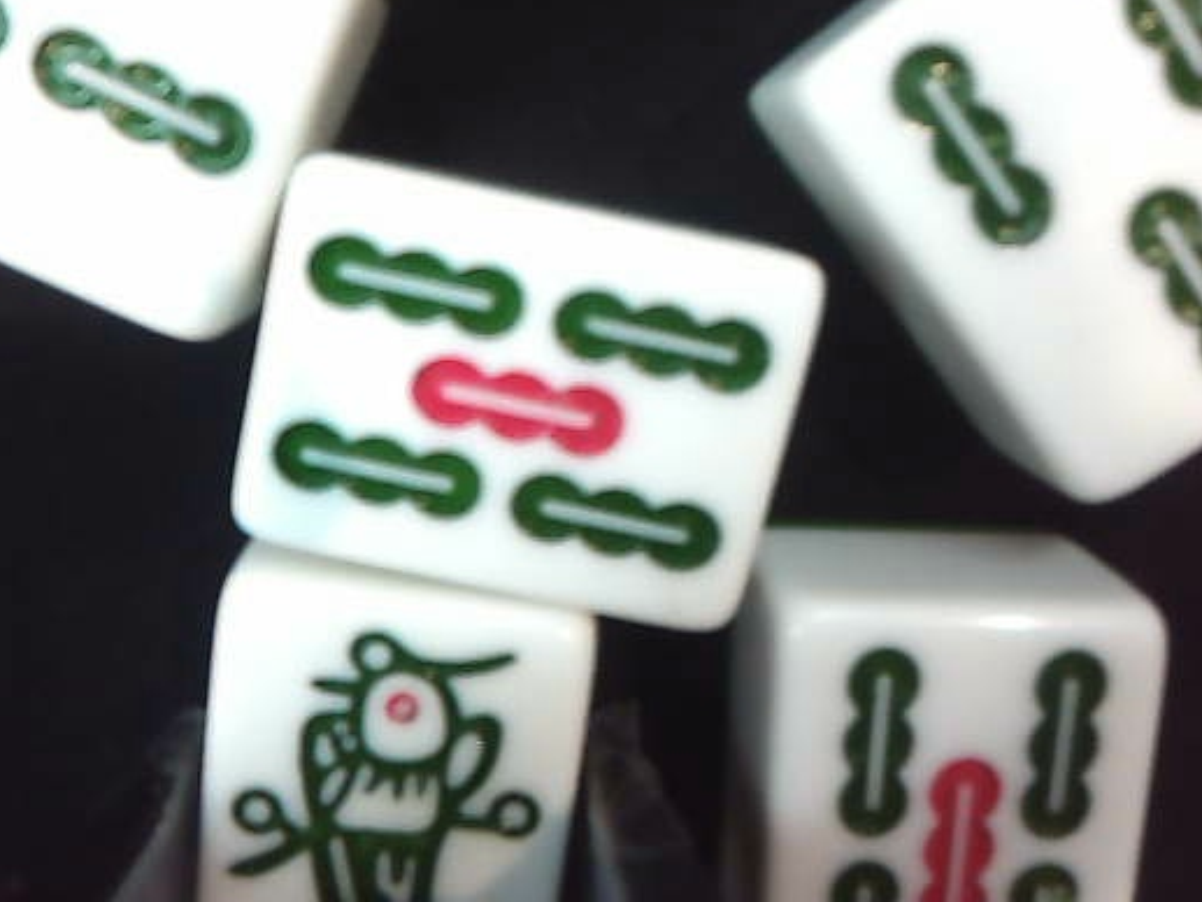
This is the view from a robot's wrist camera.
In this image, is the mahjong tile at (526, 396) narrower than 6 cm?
Yep

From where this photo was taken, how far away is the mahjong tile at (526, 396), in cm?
8.4 cm

